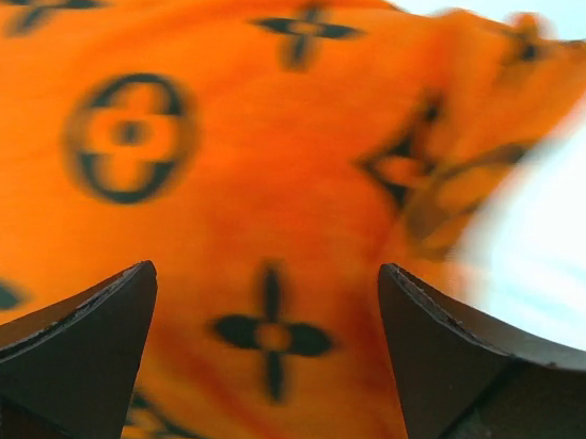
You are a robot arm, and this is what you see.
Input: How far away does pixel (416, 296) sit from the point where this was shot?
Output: Roughly 10.9 cm.
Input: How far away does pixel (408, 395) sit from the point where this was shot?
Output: Roughly 11.5 cm.
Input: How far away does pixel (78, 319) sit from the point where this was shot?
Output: Roughly 9.2 cm.
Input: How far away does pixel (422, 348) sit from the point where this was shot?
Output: Roughly 10.3 cm.
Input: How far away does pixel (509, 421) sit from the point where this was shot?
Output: Roughly 6.4 cm.
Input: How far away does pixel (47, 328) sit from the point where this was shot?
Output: Roughly 8.5 cm.
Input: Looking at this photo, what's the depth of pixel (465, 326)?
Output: Roughly 8.8 cm.
